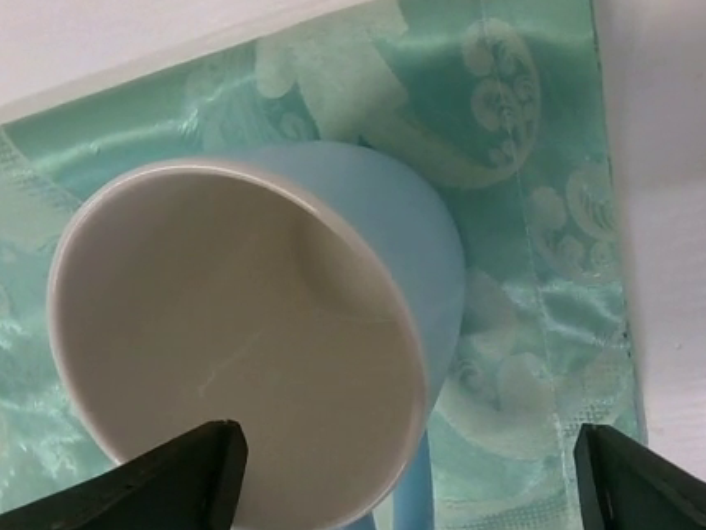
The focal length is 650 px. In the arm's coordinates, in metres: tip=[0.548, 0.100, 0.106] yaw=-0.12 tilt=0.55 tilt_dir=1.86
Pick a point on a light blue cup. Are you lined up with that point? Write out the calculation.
Light blue cup: at (274, 288)
Going straight down, the gripper lands at: (407, 436)
Gap right in the image ≈ -0.058 m
Gap up in the image ≈ 0.017 m
Image right, in the arm's axes = (cos(yaw), sin(yaw)) = (cos(-0.12), sin(-0.12)) = (0.993, -0.120)
Image up, in the arm's axes = (-sin(yaw), cos(yaw)) = (0.120, 0.993)
Move = gap right × image right + gap up × image up = -0.058 × (0.993, -0.120) + 0.017 × (0.120, 0.993) = (-0.056, 0.024) m
Goal = tip + move = (0.548, 0.100) + (-0.056, 0.024) = (0.492, 0.124) m
Length of the move = √((-0.056)² + 0.024²) = 0.061 m
Lined up (within 0.02 m)? 0.061 ≥ 0.02, so no
